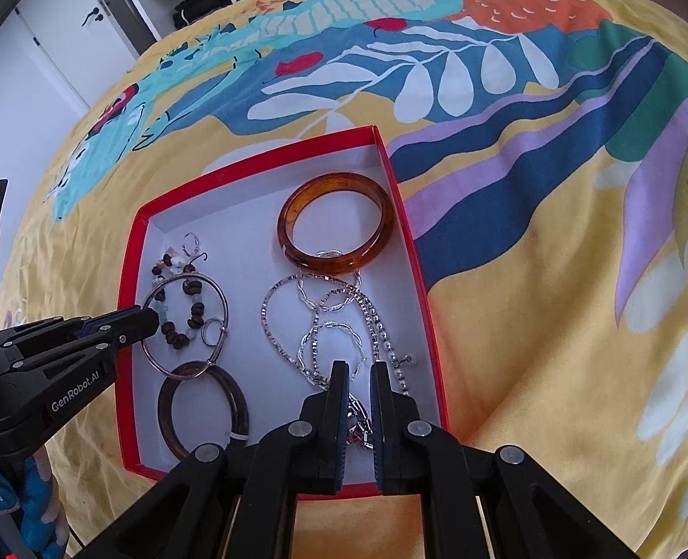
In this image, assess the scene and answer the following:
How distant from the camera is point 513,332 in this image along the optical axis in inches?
5.65

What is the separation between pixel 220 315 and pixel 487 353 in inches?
6.70

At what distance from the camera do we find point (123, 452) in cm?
13.6

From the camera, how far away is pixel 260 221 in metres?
0.21

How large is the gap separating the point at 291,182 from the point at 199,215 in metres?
0.09

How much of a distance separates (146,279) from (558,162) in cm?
32.4

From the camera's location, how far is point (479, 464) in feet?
0.21

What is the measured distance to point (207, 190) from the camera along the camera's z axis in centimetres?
20.7

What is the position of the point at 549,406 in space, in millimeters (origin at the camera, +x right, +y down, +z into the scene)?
(100, 61, 112)

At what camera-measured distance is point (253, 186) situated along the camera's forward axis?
212 millimetres

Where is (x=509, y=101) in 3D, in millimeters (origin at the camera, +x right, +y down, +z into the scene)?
(136, -153, 192)

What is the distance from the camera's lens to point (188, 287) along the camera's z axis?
0.20 m

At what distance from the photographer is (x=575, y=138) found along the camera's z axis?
15.8cm

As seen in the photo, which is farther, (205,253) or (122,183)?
(122,183)

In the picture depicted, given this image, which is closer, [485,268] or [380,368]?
[380,368]

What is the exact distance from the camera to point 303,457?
0.07 m

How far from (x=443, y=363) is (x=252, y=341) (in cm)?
11.6

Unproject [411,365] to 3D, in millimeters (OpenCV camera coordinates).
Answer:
(35, 45, 151)

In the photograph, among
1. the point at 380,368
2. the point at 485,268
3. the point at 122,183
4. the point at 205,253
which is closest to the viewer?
the point at 380,368

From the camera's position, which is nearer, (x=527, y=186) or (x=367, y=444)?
(x=367, y=444)

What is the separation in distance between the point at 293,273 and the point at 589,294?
18.0cm

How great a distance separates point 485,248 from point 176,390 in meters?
0.23

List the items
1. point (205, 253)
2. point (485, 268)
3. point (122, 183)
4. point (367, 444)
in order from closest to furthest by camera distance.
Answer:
1. point (367, 444)
2. point (485, 268)
3. point (205, 253)
4. point (122, 183)
